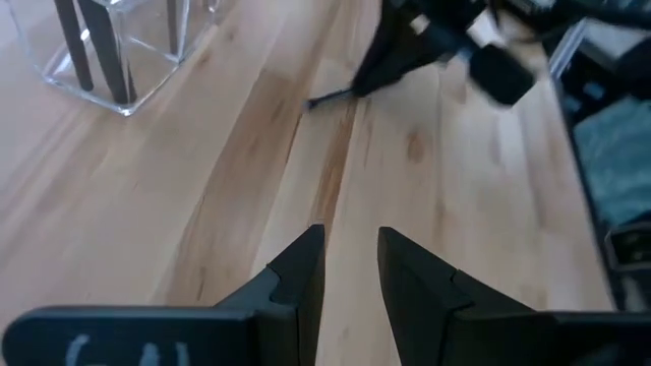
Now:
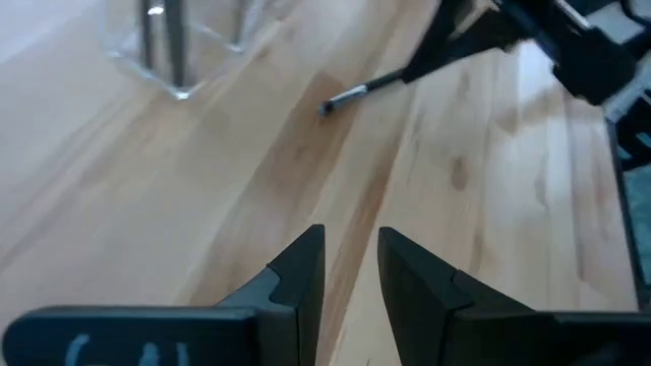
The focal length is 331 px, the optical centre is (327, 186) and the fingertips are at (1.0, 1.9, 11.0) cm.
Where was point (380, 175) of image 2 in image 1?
[336, 162]
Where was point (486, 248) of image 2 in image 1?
[447, 212]
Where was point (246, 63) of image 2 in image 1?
[188, 70]
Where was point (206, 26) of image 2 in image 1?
[142, 41]
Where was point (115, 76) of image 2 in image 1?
[52, 101]
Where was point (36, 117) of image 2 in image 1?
out of view
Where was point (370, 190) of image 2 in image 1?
[327, 178]
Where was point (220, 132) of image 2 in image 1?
[171, 141]
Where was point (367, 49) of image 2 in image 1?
[310, 41]
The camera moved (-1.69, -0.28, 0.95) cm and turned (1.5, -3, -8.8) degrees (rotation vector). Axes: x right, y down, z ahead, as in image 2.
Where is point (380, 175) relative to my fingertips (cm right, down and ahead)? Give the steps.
In image 1: (336, 162)
Lens distortion: small
Without the rotation = (336, 162) rotated by (-1.5, 3, 8.8) degrees = (356, 174)
Parallax in x = 356 - 380 = -24 px
Pixels from centre = 356 - 327 = 29 px
Depth = (focal length * move right - pixels from centre * move ahead) / parallax = (331 * (-1.69) - 29 * 0.95) / (-24) = (-559.39 - 27.55) / (-24) = -586.94 / (-24) = 24.5 cm
Right of the camera = (x - centre x) * depth / focal length = (380 - 327) * 24.5 / 331 = 3.9 cm
Down from the camera = (y - centre y) * depth / focal length = (175 - 186) * 24.5 / 331 = -0.8 cm
Offset = (right, down, depth) - fingertips = (3.9, -0.8, 24.5) - (1.0, 1.9, 11.0) = (2.9, -2.7, 13.5) cm
If I closed now, would that point be between the fingertips? no
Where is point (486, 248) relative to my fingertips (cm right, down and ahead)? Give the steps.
In image 1: (447, 212)
Lens distortion: small
Without the rotation = (447, 212) rotated by (-1.5, 3, 8.8) degrees = (461, 241)
Parallax in x = 461 - 486 = -25 px
Pixels from centre = 461 - 327 = 134 px
Depth = (focal length * move right - pixels from centre * move ahead) / parallax = (331 * (-1.69) - 134 * 0.95) / (-25) = (-559.39 - 127.3) / (-25) = -686.69 / (-25) = 27.5 cm
Right of the camera ~ 13.3 cm
Down from the camera ~ 5.2 cm
Offset = (right, down, depth) - fingertips = (13.3, 5.2, 27.5) - (1.0, 1.9, 11.0) = (12.3, 3.3, 16.5) cm
If I closed now, would that point be between the fingertips? no
